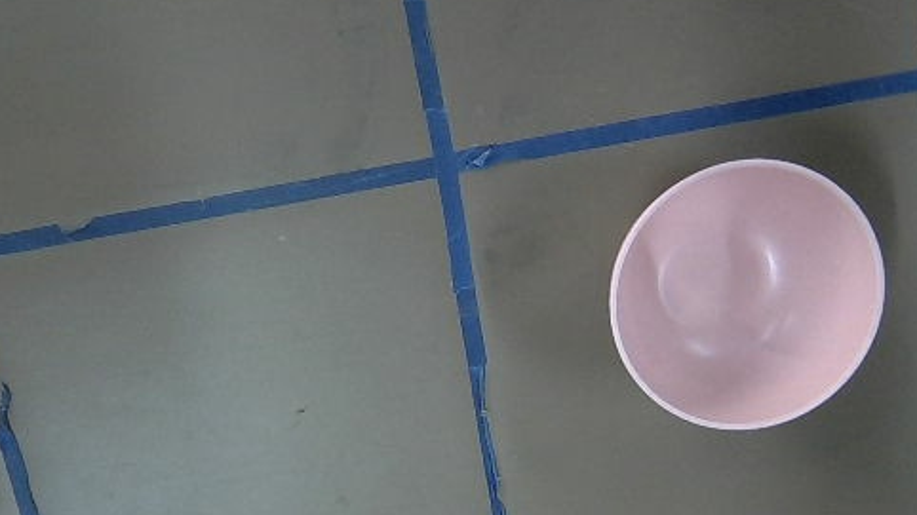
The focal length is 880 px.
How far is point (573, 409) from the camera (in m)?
0.452
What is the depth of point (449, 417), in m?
0.451
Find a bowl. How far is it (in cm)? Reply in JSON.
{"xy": [748, 280], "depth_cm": 42.8}
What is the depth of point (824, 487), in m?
0.462
